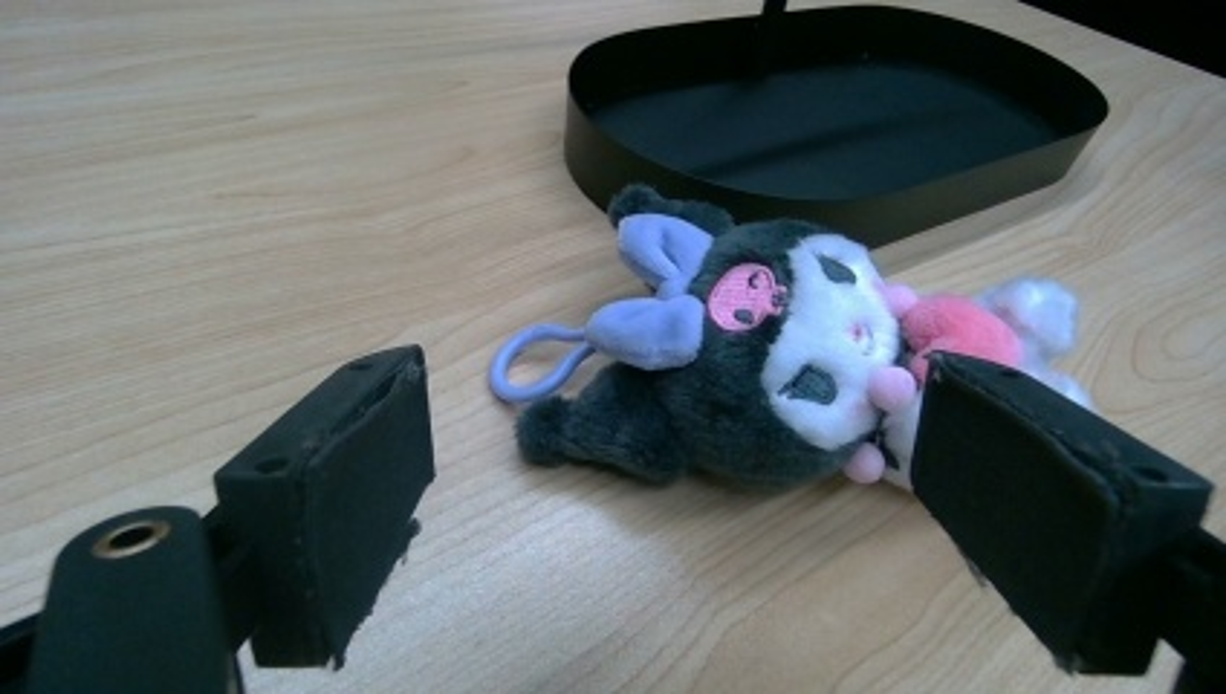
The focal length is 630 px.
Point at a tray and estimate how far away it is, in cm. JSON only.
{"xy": [866, 120], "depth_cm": 33.4}
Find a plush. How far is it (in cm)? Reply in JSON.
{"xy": [756, 388], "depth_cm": 14.1}
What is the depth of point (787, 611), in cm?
14.5
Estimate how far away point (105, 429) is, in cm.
15.8
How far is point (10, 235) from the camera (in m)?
0.203
